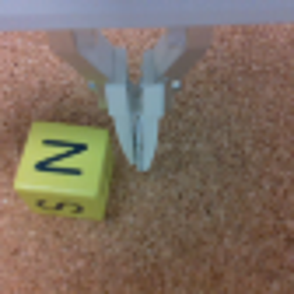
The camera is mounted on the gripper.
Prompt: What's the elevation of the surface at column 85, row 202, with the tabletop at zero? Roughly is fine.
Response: 1 inch

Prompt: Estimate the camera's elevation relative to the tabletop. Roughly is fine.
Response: 7 inches

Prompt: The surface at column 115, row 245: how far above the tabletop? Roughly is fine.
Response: 0 inches

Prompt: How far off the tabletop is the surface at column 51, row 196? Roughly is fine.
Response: 1 inch

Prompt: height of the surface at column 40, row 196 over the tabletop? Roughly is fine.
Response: 1 inch

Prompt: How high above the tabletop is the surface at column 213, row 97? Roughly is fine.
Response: 0 inches

